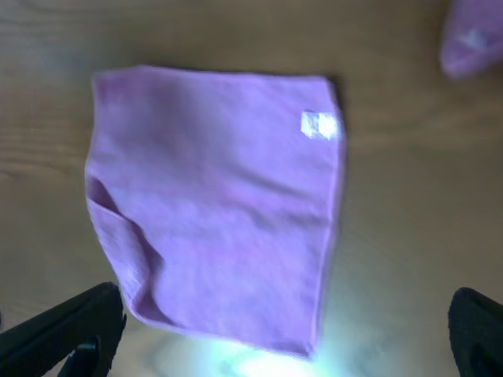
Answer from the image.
axial distance tip to the small white tag at (x=320, y=125) ... 0.275 metres.
Vertical direction from the gripper axis to the fuzzy purple fabric at (x=497, y=29) in wrist view ... Up.
fingertip plane to the cloth at (x=215, y=165) ... 0.283 metres.
the fuzzy purple fabric at (x=497, y=29) distance along gripper axis ... 0.264 metres.
the fuzzy purple fabric at (x=497, y=29) left/right of gripper ... Right.
